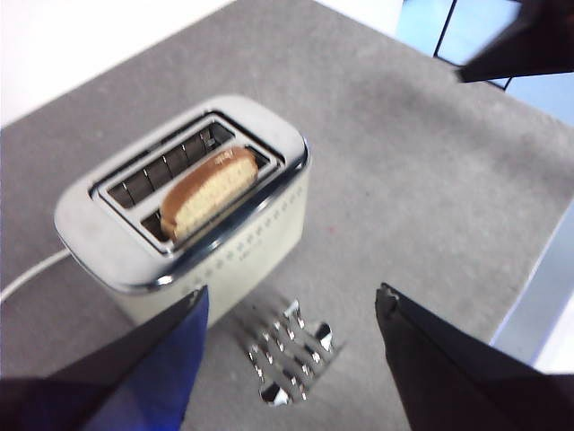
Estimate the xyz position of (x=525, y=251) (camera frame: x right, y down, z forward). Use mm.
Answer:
(333, 52, 589)

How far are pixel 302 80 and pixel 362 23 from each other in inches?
9.47

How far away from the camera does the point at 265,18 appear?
0.894m

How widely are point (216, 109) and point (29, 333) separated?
358mm

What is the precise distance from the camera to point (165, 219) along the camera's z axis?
35.8 cm

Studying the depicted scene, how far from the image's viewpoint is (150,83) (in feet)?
2.475

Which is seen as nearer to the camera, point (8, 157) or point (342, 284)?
point (342, 284)

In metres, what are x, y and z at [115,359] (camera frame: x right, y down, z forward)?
(-0.037, 0.030, 0.085)

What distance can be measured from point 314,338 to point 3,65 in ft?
2.052

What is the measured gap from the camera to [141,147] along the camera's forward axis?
0.436 metres

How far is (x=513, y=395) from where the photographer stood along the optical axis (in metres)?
0.066

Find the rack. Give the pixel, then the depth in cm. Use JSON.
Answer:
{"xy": [289, 360], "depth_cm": 49.2}

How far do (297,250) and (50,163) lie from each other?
16.38 inches

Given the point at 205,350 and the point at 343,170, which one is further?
the point at 343,170

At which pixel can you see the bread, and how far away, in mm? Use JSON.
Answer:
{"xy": [208, 190], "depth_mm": 360}

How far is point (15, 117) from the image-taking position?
27.34 inches

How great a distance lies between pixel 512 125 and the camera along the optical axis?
73.5 cm

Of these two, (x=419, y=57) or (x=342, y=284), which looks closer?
(x=342, y=284)

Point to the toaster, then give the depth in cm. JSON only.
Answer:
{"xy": [261, 243], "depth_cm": 44.6}

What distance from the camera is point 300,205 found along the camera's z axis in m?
0.483
